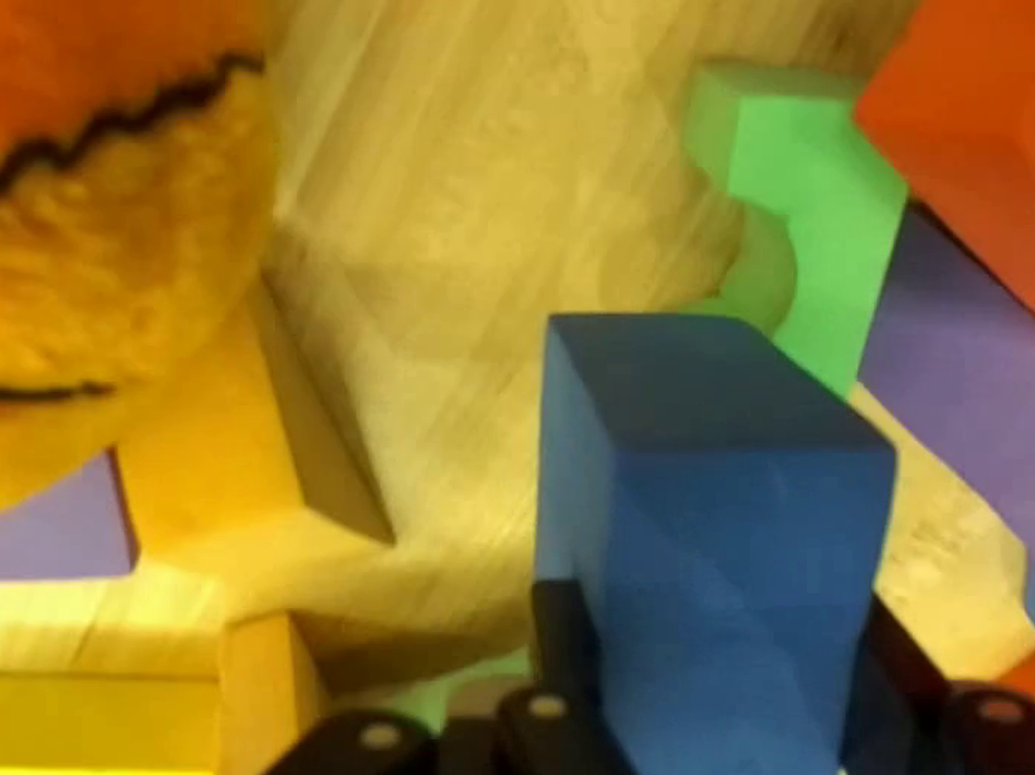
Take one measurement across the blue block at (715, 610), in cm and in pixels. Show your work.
Real size ≈ 4.6 cm
Endpoints: (537, 603), (866, 617)
Size in the image = sqrt((866 - 537)^2 + (617 - 603)^2) = 329 px
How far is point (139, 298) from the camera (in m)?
0.160
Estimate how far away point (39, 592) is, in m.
0.289
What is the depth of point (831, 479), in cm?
13.3
